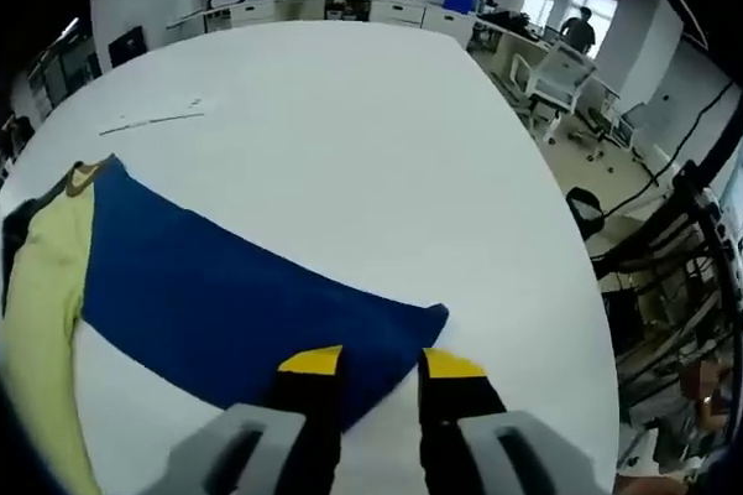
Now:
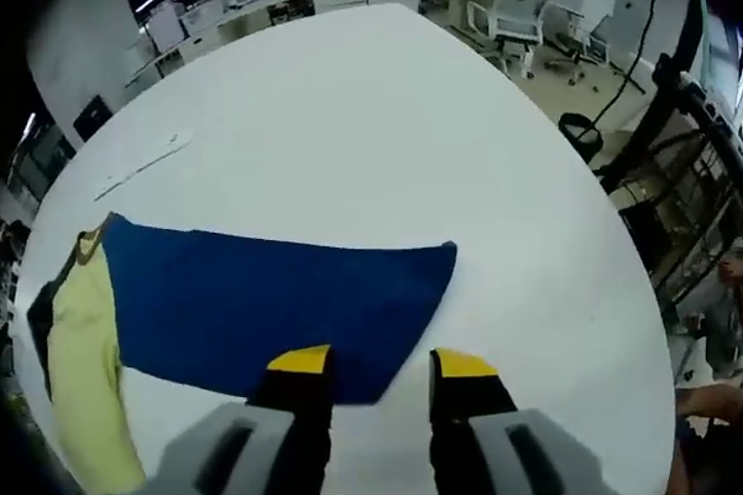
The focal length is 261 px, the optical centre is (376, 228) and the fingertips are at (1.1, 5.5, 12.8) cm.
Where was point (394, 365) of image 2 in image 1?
[366, 405]
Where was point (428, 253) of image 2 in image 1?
[415, 310]
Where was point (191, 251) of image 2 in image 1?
[180, 231]
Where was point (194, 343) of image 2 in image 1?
[160, 326]
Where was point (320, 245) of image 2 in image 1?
[308, 269]
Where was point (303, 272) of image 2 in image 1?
[288, 290]
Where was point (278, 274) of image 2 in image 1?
[262, 284]
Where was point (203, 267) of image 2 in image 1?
[187, 252]
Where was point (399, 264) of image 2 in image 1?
[387, 309]
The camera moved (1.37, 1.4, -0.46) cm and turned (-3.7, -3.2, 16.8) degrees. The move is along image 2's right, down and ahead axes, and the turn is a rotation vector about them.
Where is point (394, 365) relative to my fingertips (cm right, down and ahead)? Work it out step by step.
In image 1: (366, 405)
Lens distortion: too large to triangulate
Estimated depth: about 13.1 cm
Right of the camera: about 1.0 cm
Down from the camera: about 7.6 cm
From the fingertips = (right, down, depth) - fingertips = (1.0, 7.6, 13.1) - (1.1, 5.5, 12.8) = (-0.1, 2.1, 0.3) cm
Between the fingers? no
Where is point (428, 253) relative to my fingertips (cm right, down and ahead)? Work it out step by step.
In image 1: (415, 310)
Lens distortion: too large to triangulate
Estimated depth: about 15.9 cm
Right of the camera = (x - centre x) * depth / focal length = (428 - 376) * 15.9 / 261 = 3.2 cm
Down from the camera = (y - centre y) * depth / focal length = (253 - 228) * 15.9 / 261 = 1.5 cm
From the fingertips = (right, down, depth) - fingertips = (3.2, 1.5, 15.9) - (1.1, 5.5, 12.8) = (2.1, -4.0, 3.1) cm
Between the fingers? no
